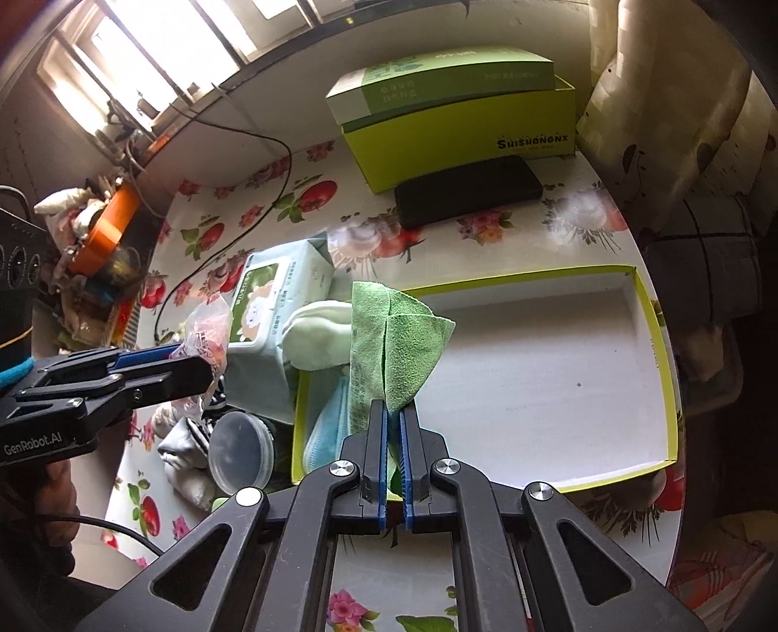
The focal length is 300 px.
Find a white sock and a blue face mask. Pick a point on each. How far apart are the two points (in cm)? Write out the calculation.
White sock: pixel (316, 336), depth ≈ 20.0 cm
Blue face mask: pixel (326, 428), depth ≈ 21.6 cm
Difference across the image ≈ 7.1 cm
Depth difference = 21.6 - 20.0 = 1.6 cm
Total distance = √(difference across the image² + depth difference²) = √(7.1² + 1.6²) = 7.3 cm
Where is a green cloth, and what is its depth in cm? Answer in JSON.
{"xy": [394, 341], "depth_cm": 11.8}
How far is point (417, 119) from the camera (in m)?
0.260
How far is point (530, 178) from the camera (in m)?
0.272
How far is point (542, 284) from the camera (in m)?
0.211
